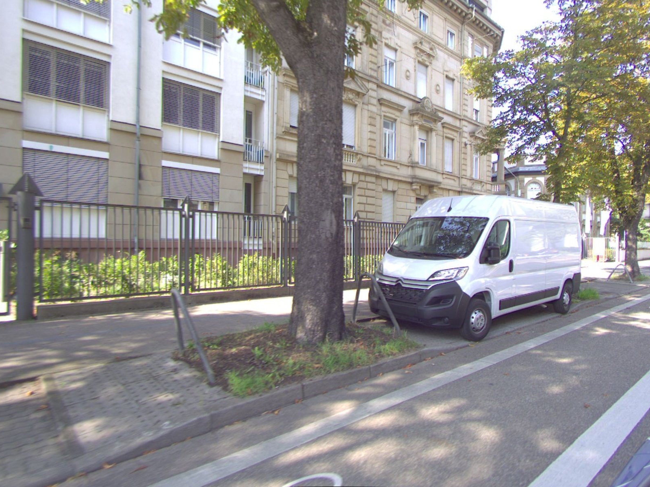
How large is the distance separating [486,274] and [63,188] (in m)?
11.9

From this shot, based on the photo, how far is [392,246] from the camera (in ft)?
25.6

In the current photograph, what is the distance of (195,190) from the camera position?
581 inches

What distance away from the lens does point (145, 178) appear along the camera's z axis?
13588mm

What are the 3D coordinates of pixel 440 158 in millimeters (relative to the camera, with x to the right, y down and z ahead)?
(7208, -5104, 24832)

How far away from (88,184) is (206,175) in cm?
382

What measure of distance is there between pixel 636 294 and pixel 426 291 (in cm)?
1017

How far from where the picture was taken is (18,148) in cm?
1144

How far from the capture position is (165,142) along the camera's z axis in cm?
1418

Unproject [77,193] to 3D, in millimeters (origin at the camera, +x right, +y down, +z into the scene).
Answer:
(-7458, -1454, 12415)

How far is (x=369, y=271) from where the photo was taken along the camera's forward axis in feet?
20.5

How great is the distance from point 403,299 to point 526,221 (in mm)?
2991

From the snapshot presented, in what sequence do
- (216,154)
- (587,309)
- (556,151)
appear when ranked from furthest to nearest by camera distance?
1. (216,154)
2. (556,151)
3. (587,309)

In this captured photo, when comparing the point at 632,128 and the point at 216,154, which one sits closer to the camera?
the point at 632,128

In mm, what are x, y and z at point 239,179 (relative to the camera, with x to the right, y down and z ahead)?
(-3331, -2404, 15853)

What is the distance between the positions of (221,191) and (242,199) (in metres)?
1.55

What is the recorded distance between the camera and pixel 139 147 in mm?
13454

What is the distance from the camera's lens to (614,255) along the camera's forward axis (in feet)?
104

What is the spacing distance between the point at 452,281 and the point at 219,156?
11.5 metres

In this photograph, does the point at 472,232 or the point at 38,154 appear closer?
the point at 472,232

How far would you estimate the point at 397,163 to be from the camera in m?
22.0

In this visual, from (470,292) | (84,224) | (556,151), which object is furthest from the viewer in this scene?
(84,224)

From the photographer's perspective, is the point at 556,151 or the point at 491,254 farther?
the point at 556,151
